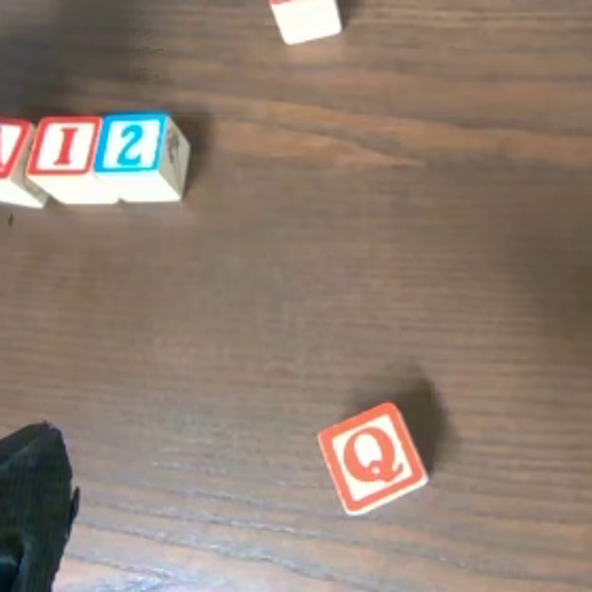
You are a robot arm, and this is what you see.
To grasp the pale block at (x=143, y=145), what opening width is needed?
[1] 8 centimetres
[2] 4 centimetres
[2] 4 centimetres
